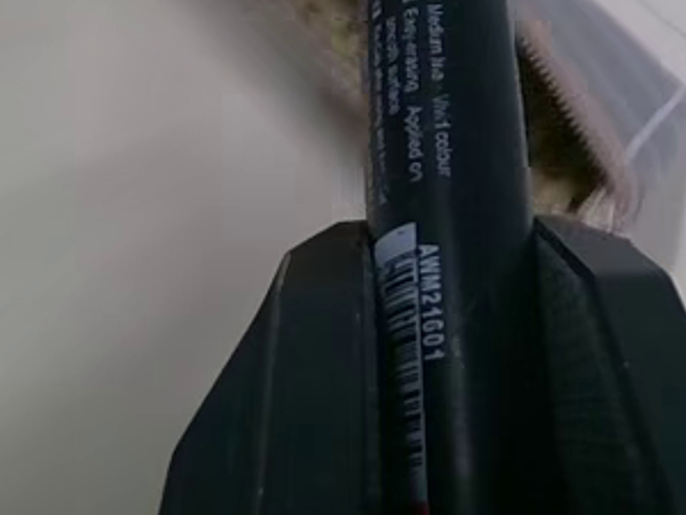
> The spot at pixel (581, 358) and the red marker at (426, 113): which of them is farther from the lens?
the red marker at (426, 113)
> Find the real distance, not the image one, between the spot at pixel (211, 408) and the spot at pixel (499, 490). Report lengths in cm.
2.5 cm
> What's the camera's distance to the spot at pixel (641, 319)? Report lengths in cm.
7.0 cm
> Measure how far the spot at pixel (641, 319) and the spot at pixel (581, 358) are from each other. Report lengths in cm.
0.6 cm
